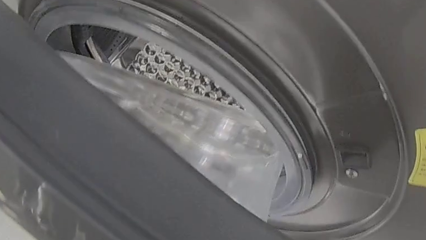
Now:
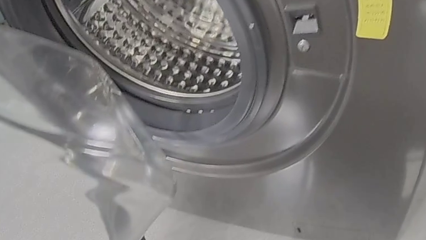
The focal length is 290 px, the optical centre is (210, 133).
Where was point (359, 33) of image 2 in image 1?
[411, 181]
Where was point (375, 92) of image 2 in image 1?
[418, 215]
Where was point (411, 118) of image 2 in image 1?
out of view
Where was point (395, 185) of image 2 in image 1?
out of view
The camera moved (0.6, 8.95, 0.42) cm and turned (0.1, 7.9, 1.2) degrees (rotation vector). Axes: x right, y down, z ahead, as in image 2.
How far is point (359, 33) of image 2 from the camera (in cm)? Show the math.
Match in image 1: (411, 181)
Lens distortion: too large to triangulate
Depth by eye ≈ 16.7 cm
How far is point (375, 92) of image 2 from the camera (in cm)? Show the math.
Match in image 1: (418, 215)
Lens distortion: too large to triangulate
Depth by eye ≈ 19.9 cm
